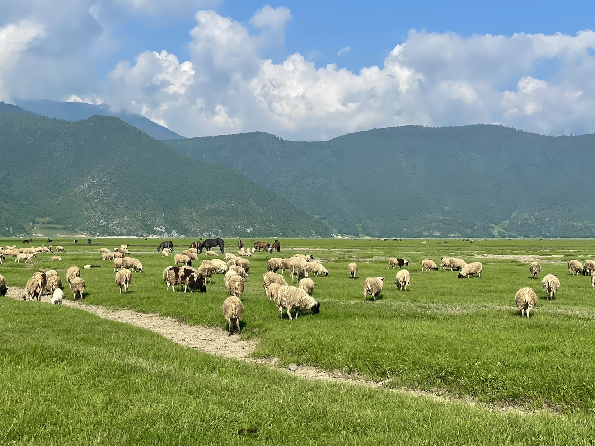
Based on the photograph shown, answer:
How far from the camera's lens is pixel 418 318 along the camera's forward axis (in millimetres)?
18890

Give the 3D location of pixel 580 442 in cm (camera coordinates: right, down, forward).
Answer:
(485, 377, 710)

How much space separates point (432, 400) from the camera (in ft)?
32.7

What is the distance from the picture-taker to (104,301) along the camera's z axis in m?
24.4

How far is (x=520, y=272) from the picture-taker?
136 ft

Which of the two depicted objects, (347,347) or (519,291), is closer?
(347,347)

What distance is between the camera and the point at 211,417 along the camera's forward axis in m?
7.58

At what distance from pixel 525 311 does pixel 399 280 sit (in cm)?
1115

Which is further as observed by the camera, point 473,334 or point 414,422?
point 473,334

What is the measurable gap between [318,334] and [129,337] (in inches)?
281

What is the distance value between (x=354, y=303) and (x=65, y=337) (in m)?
14.4

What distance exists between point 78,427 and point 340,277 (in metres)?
30.4

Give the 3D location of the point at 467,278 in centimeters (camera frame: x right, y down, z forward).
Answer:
(1496, 493, 3626)

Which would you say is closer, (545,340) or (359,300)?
(545,340)

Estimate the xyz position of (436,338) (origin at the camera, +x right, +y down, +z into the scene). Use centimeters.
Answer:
(495, 413, 1460)

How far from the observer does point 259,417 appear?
7750mm

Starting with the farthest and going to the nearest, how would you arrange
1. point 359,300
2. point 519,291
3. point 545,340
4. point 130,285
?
point 130,285, point 359,300, point 519,291, point 545,340

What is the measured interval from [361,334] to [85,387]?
9710 mm

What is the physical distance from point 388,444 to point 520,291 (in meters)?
15.5

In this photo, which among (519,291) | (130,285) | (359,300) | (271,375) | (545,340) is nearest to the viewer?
(271,375)

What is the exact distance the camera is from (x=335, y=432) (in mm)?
7224

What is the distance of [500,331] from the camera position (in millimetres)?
15551

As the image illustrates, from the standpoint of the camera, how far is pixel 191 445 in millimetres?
6463
